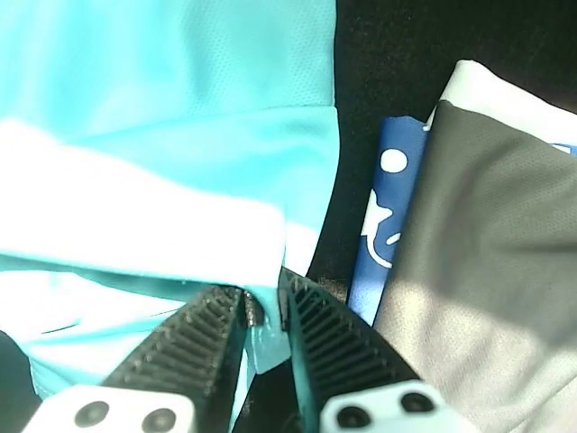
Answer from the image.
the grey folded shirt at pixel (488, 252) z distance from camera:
0.175 metres
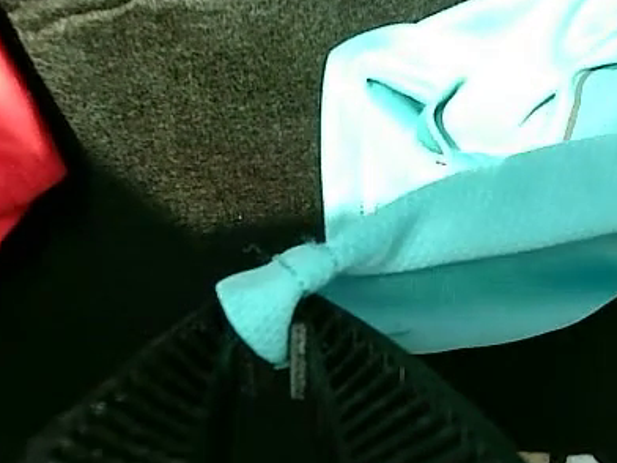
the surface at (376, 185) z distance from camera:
0.222 metres
